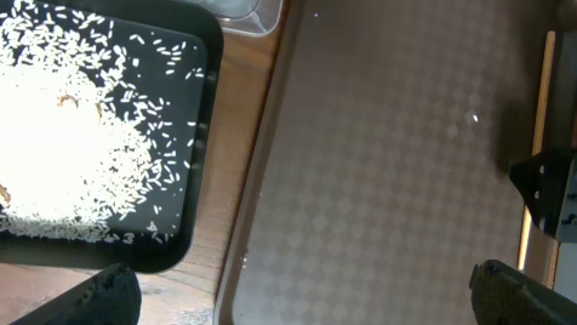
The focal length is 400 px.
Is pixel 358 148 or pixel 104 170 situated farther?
pixel 358 148

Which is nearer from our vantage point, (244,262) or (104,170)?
(104,170)

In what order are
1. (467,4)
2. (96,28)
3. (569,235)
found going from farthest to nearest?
1. (467,4)
2. (96,28)
3. (569,235)

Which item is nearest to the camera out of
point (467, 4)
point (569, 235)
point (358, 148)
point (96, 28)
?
point (569, 235)

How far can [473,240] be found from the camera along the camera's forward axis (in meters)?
0.37

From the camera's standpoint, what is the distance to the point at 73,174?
295 millimetres

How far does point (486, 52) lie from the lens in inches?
14.64

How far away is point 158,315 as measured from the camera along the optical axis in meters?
0.31

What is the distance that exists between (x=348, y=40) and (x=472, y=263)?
0.24 meters

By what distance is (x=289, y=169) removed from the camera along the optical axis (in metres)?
0.33

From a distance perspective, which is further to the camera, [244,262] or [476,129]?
[476,129]

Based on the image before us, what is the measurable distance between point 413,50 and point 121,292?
13.06 inches

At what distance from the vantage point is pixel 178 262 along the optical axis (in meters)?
0.28

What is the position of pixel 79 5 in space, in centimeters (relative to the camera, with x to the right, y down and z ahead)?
(-15.5, -11.7, 29.1)

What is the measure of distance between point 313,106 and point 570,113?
27.5cm

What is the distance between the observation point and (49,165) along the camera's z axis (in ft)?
0.96

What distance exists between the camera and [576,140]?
39.2 centimetres

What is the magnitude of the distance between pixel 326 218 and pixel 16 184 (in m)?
0.23

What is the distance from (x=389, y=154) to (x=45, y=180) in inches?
10.77

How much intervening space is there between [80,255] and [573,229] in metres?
0.35

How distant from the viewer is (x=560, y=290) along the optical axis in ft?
1.25

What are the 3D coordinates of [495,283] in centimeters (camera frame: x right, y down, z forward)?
(4.4, 2.6, 8.4)

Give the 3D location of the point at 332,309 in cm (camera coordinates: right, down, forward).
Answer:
(3.8, 12.4, 33.8)
